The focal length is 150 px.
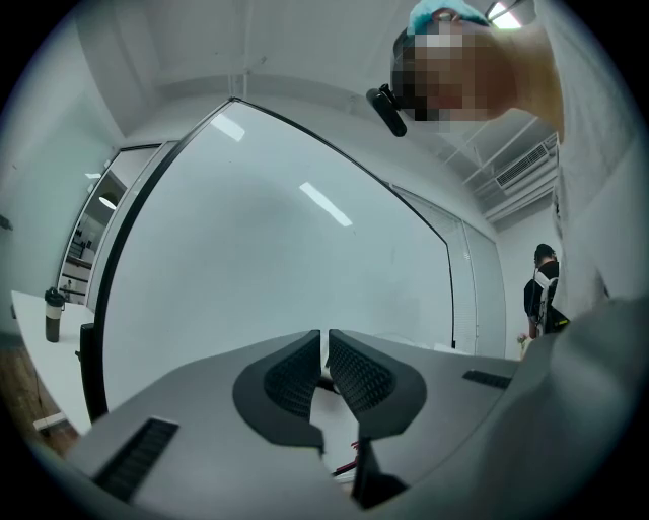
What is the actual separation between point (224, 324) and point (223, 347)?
1.34 inches

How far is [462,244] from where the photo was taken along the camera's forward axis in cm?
128.0

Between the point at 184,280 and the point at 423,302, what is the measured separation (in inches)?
25.07

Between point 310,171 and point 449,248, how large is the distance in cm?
149.9

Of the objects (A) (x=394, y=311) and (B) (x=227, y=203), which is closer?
(B) (x=227, y=203)

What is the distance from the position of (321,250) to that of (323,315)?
0.123 metres

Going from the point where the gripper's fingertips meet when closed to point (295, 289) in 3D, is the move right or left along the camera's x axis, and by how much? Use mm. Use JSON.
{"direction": "left", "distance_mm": 55}

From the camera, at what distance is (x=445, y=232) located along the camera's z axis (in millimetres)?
1258

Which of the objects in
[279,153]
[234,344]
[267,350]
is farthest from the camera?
[279,153]

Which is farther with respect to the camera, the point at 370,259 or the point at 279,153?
the point at 370,259

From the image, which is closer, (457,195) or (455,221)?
(455,221)

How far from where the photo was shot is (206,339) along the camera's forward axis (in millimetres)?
166

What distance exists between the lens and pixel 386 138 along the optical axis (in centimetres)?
143.8

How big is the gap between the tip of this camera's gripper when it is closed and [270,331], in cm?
15.1

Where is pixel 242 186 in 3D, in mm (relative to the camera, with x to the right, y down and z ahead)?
(-142, -128, 237)

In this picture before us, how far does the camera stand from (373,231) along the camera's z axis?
1.302 feet

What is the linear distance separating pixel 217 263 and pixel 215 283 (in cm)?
2.9

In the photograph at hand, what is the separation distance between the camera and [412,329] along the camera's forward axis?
0.412m

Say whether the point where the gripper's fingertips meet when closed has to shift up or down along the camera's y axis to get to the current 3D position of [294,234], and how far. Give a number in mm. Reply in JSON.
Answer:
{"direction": "up", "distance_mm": 99}

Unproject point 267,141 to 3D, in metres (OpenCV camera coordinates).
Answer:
(-0.125, -0.260, 0.279)

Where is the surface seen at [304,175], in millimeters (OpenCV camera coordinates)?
(-42, -186, 314)

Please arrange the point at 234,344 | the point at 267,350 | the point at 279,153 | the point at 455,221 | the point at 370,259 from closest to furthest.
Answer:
the point at 267,350, the point at 234,344, the point at 279,153, the point at 370,259, the point at 455,221

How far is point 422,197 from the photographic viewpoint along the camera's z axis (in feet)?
4.194

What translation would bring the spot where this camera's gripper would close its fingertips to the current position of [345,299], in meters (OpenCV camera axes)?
(0.036, 0.028, 0.193)

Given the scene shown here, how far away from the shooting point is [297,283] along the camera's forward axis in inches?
10.13

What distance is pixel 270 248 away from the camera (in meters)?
0.244

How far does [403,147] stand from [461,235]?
1.209 metres
